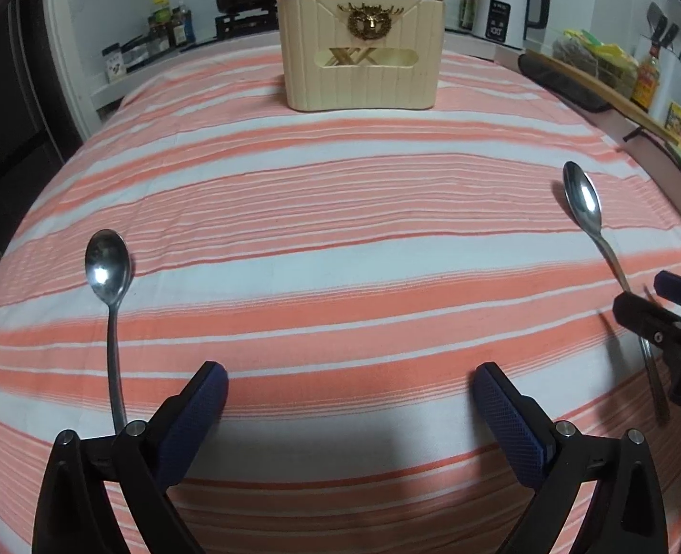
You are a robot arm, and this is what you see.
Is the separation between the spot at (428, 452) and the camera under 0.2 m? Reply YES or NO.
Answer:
YES
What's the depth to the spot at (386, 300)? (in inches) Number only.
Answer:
5
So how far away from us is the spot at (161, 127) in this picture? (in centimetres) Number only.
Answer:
28
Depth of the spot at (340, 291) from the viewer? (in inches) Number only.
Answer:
5
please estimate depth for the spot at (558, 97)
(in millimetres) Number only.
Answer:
344
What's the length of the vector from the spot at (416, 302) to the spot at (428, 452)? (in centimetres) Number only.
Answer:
6
